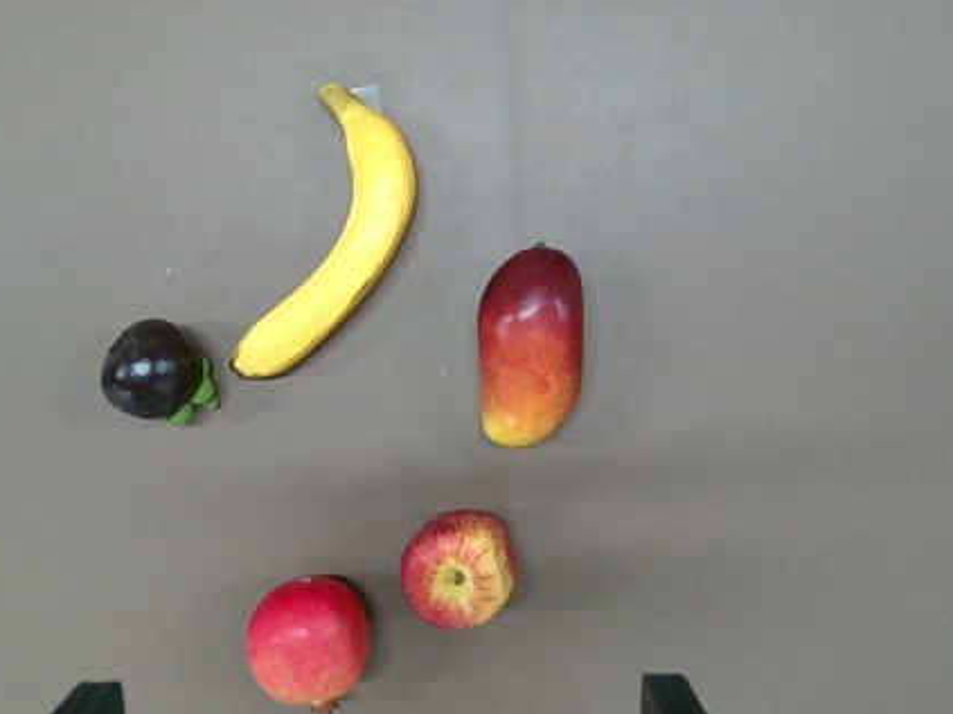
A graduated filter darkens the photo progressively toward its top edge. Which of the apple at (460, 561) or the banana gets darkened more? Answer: the banana
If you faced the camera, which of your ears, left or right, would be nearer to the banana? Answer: right
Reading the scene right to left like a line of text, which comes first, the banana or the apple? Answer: the apple
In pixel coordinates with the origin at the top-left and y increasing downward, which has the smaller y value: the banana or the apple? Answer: the banana
